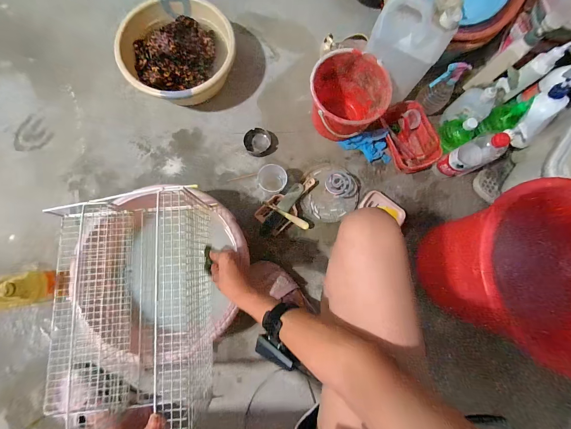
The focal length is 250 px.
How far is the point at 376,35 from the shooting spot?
0.61m

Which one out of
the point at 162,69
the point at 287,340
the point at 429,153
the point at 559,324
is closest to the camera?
the point at 287,340

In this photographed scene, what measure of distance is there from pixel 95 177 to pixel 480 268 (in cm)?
93.0

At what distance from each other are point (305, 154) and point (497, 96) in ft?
1.72

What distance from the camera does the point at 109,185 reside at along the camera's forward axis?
2.294ft

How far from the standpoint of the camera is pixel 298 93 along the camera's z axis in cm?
77.3

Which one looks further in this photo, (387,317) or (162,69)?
(162,69)

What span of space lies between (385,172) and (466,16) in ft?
1.66

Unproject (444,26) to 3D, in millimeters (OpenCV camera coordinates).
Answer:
(354, -418, 559)

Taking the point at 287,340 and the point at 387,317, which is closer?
the point at 387,317

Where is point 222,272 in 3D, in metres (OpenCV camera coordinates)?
(-0.111, 0.102, 0.443)

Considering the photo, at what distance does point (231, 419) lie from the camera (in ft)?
2.07

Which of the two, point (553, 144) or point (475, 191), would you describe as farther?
point (475, 191)

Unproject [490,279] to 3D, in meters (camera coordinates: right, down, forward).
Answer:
(0.352, 0.111, 0.431)

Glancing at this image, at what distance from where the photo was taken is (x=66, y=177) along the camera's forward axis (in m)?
0.71

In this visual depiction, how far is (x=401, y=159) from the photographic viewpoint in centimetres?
75.3

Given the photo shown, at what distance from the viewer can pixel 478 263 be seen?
1.468 feet

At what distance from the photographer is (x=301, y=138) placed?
0.76 metres

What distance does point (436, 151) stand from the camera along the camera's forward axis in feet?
2.46

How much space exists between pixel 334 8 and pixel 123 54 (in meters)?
0.65

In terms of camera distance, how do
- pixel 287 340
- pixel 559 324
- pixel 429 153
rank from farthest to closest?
pixel 429 153, pixel 559 324, pixel 287 340

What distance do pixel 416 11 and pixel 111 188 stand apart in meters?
0.87

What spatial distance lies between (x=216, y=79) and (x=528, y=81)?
88.2cm
